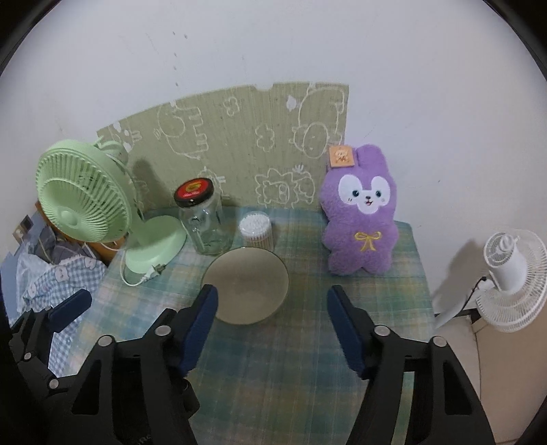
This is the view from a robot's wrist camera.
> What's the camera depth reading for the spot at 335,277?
approximately 0.350 m
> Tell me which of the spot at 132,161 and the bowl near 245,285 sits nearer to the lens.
the bowl near 245,285
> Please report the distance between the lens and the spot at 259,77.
approximately 0.277 m
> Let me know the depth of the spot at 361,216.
approximately 0.303 m
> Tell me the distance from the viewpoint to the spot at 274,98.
approximately 0.303 m
